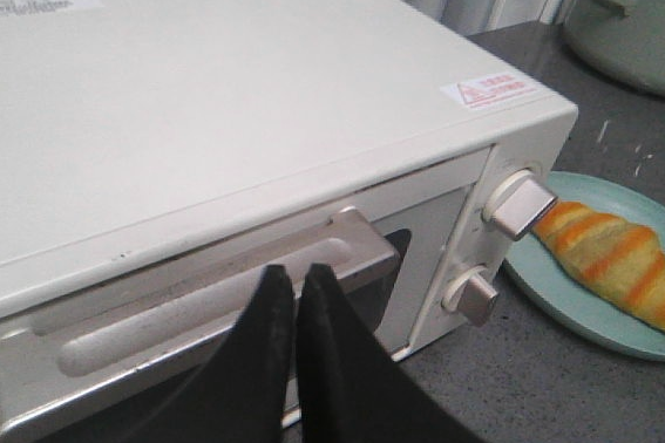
### Is the oven located at 158,109 further left than the gripper is? Answer yes or no.
yes

### What's the move from fingertips to the silver door handle located at 195,326, per gripper axis (mm)?
left 30 millimetres; down 41 millimetres; forward 47 millimetres

### In gripper-forward terms, how far away is the striped golden bread located at 612,254 from the tips (mm)?
285 millimetres

### Report fingertip-to-pale green plate located at 557,290 range. Give it in mm.
395 millimetres

### distance left right from fingers to the striped golden bread located at 612,254 (mm)?
right 242 millimetres

### If the end effector travels 100 millimetres straight along where it's pointed, does it stop short of the oven located at 158,109? Answer yes or no.
yes

